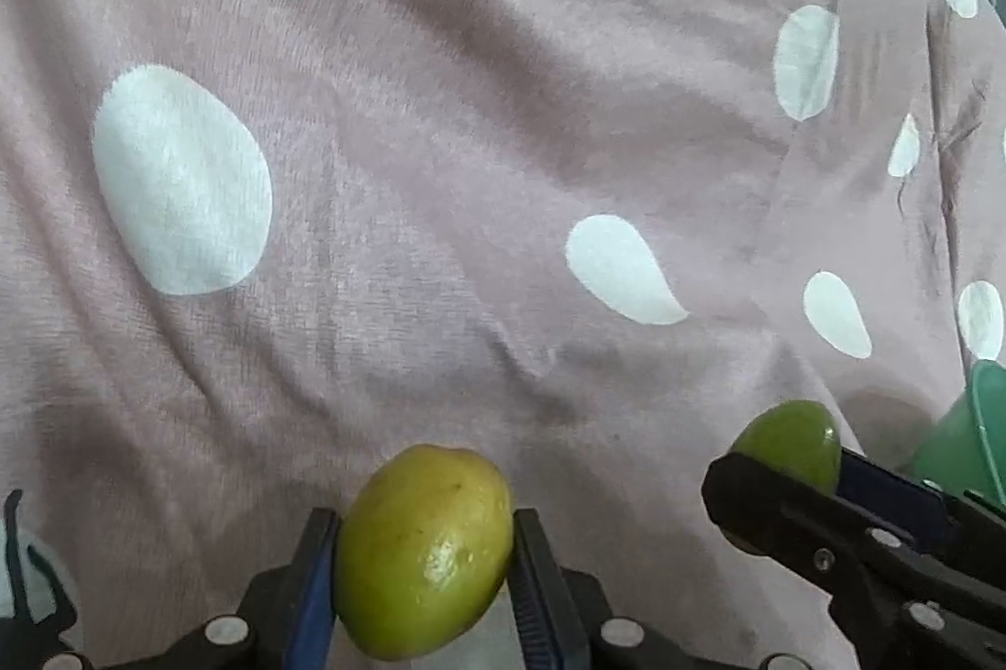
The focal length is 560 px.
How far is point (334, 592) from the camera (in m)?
0.101
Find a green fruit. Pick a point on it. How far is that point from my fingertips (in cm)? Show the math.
Where the fingertips would meet: at (429, 530), depth ≈ 13.1 cm
Green fruit: at (422, 553), depth ≈ 9.6 cm
Forward = object depth - fingertip depth = 9.6 - 13.1 = -3.5 cm
Right of the fingertips ≈ -0.1 cm
Down from the fingertips ≈ -0.5 cm
Distance = sqrt(forward^2 + right^2 + down^2) = sqrt((-3.5)^2 + (-0.1)^2 + (-0.5)^2) = 3.5 cm
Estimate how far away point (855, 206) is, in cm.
31.6
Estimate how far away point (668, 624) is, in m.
0.173
